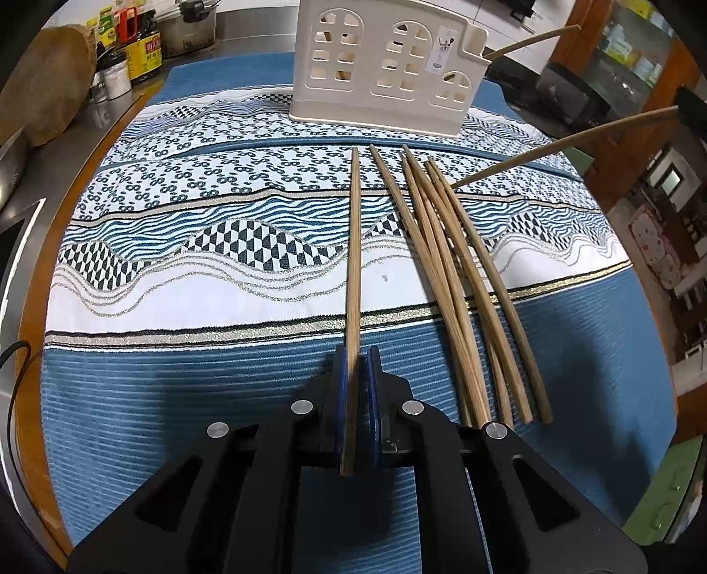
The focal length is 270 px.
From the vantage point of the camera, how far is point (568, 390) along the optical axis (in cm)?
14.5

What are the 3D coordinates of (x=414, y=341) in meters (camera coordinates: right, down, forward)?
(0.032, 0.031, 0.146)

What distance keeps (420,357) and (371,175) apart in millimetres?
145

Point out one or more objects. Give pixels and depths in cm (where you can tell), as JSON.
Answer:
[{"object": "single chopstick", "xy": [354, 247], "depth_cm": 16.7}, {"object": "cream utensil holder", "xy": [385, 66], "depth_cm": 18.6}, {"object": "patterned cloth", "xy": [177, 283], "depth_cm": 13.5}, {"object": "raised chopstick", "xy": [566, 141]}]

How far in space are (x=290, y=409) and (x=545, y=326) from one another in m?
0.186

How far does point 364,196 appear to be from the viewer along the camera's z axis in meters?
0.193

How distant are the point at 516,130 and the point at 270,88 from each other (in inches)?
15.54

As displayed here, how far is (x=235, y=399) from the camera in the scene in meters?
0.115

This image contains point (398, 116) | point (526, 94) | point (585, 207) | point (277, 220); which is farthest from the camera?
point (526, 94)

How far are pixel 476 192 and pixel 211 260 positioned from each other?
0.225 metres

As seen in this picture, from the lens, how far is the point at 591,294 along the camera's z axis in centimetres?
19.8

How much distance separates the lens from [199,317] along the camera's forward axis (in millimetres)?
130

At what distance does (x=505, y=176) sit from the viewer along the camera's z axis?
25.4 cm

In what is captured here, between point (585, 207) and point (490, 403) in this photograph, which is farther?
point (585, 207)

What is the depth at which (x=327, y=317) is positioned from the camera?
0.473ft

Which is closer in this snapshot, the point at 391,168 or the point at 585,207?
the point at 391,168

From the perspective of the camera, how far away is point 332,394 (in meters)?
0.088

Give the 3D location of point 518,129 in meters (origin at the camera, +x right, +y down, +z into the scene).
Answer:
(0.284, -0.273, 0.356)
